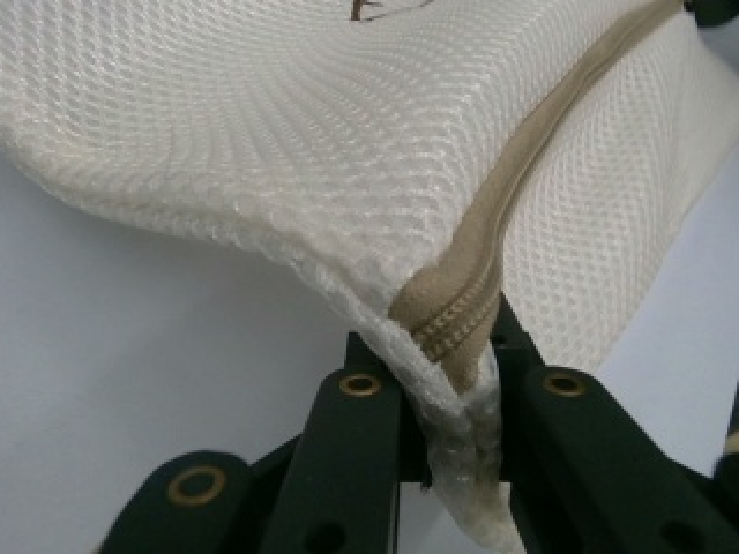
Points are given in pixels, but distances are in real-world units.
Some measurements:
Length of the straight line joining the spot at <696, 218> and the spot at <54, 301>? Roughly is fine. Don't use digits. twenty-two centimetres
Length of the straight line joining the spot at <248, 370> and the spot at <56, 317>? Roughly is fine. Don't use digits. four centimetres
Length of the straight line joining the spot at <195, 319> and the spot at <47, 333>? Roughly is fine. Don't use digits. three centimetres
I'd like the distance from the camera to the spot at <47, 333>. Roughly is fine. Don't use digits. ten centimetres
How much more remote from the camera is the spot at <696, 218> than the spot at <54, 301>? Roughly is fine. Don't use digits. nine centimetres
